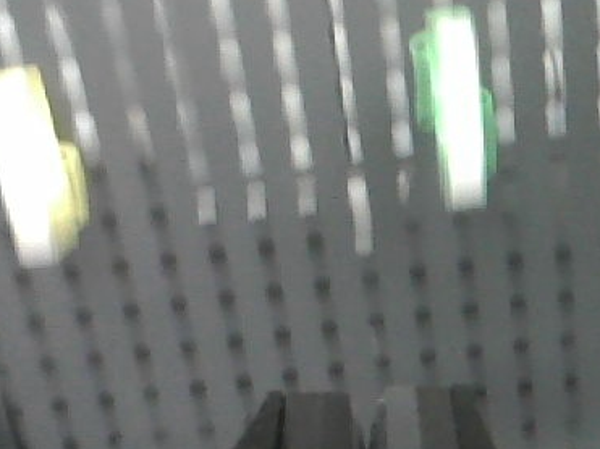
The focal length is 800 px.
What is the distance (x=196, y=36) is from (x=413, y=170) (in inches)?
3.07

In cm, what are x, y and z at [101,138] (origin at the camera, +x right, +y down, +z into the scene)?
(-6.1, -2.7, 25.5)

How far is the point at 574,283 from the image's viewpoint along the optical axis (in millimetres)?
266

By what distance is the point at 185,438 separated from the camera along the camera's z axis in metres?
0.285

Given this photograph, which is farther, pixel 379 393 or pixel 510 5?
pixel 379 393

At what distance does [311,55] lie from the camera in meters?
0.245

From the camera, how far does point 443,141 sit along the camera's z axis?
0.231 meters

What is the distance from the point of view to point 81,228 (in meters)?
0.264

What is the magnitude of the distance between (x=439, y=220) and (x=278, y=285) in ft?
0.188

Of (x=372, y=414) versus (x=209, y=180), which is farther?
(x=372, y=414)

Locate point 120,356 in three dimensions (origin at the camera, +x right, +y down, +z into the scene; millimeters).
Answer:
(-60, 45, 277)

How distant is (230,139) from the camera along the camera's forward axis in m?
0.253

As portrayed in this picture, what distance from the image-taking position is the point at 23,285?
27.1 cm

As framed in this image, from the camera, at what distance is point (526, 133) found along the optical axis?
0.253 meters

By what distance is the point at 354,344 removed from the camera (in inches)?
10.75

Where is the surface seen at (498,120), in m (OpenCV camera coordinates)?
(0.063, -0.033, 0.251)

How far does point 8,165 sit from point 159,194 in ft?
0.145

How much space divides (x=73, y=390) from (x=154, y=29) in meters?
0.125

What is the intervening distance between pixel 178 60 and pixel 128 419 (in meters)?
0.125

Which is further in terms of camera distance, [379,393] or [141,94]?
[379,393]
